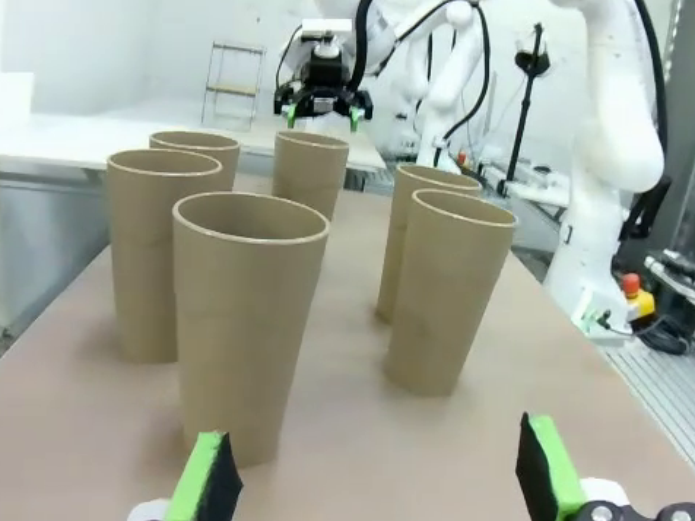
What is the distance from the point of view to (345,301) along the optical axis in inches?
23.03

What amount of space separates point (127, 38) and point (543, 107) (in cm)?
281.6

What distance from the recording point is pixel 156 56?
323.1cm

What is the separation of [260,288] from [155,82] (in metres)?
3.494

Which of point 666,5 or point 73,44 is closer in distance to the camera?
point 73,44

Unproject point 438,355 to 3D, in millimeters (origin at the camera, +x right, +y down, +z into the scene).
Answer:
(74, 76, 419)

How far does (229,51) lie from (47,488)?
217.5cm

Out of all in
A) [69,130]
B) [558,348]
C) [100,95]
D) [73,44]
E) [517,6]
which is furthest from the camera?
[517,6]

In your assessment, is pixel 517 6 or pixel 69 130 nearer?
pixel 69 130

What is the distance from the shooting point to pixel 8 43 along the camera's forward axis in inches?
58.91

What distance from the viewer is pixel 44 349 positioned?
15.20 inches

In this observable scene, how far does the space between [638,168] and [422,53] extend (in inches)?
83.41

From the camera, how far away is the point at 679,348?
96.4cm

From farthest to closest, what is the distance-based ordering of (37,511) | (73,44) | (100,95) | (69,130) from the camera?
(100,95) → (73,44) → (69,130) → (37,511)

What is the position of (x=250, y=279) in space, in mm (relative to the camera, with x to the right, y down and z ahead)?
(-48, 9, 258)

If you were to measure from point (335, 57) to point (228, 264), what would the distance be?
60.6 cm

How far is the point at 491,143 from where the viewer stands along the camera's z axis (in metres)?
3.309

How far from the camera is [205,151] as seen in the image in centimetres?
44.7

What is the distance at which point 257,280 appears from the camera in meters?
0.259

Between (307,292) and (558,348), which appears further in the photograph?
(558,348)

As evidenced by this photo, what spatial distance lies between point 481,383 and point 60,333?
38.1 centimetres

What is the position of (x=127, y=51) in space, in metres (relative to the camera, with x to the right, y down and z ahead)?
(-1.262, -1.224, 2.730)

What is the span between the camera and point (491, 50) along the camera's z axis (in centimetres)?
332.6
